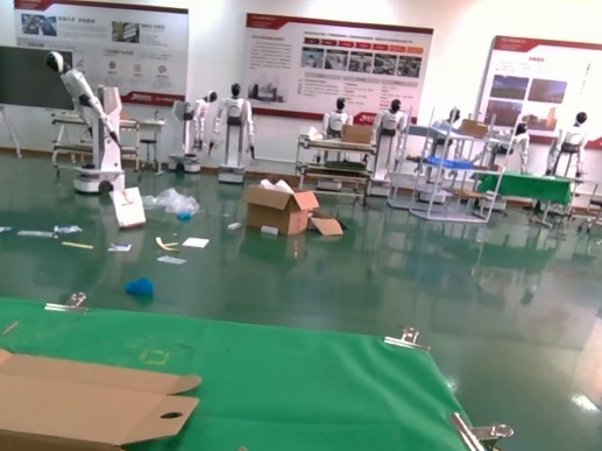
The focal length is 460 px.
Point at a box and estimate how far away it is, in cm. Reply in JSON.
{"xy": [282, 210], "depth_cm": 426.1}
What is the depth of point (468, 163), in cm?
546.2
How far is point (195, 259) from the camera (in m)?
3.485
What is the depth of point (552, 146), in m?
5.988
